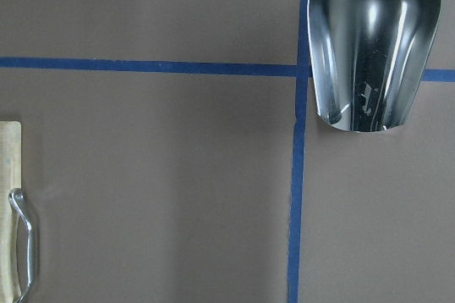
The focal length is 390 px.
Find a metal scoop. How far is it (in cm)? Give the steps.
Pixel: (374, 35)
Edges: (307, 18), (438, 18)
Size in the image = 438 - 307 = 131 px
Actual size ≈ 9.6 cm
Depth = focal length × actual size / size in the image = 390 × 9.6 / 131 = 28.6 cm
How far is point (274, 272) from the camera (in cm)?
34.0
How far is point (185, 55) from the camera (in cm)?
34.8
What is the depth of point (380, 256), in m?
0.330
